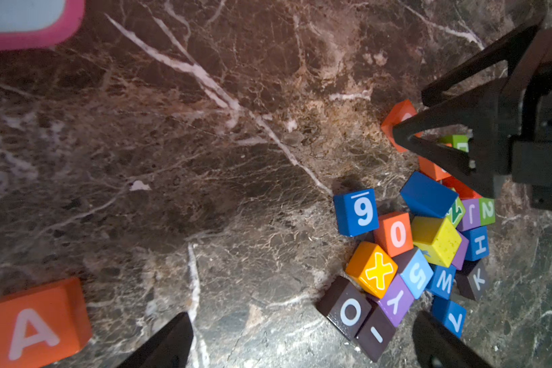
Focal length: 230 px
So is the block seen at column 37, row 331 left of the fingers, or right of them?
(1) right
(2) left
2
